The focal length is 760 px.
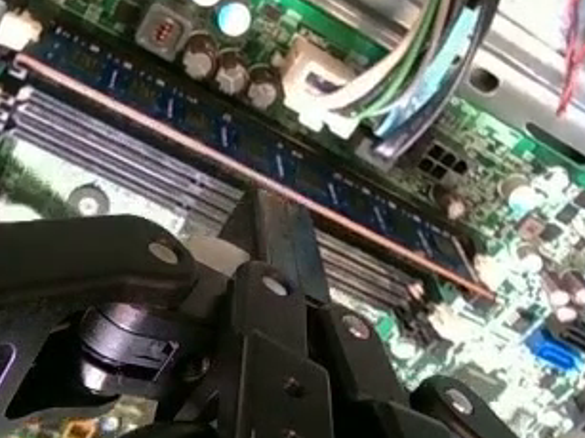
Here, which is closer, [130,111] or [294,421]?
[294,421]

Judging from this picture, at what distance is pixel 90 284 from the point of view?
0.10 metres

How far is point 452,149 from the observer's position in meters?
0.22

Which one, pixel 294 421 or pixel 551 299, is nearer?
pixel 294 421

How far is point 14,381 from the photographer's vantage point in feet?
0.30

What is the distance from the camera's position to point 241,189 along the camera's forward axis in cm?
21.3

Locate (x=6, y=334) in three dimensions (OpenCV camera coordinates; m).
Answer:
(-0.034, 0.014, 0.086)

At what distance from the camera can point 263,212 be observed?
15.0 cm

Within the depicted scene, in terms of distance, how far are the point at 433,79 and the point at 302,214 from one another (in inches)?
1.87

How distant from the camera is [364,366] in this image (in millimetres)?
114

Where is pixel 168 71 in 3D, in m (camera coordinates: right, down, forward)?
(-0.031, -0.037, 0.191)

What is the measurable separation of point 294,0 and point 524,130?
0.263 feet

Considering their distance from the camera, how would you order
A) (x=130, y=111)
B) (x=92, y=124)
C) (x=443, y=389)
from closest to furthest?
(x=443, y=389) < (x=130, y=111) < (x=92, y=124)

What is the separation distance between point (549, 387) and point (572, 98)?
10.5cm

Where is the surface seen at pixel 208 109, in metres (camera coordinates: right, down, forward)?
(-0.021, -0.027, 0.188)

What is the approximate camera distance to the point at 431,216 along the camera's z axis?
22.2 centimetres

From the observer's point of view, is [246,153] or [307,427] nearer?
[307,427]

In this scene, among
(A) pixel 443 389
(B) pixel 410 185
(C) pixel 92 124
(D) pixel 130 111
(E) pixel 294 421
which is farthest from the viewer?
(B) pixel 410 185

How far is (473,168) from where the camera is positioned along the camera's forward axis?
0.22 meters

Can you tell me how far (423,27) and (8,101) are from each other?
0.339ft

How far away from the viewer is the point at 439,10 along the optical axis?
143 mm

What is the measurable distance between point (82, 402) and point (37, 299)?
22mm

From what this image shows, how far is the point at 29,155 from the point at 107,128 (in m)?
0.03
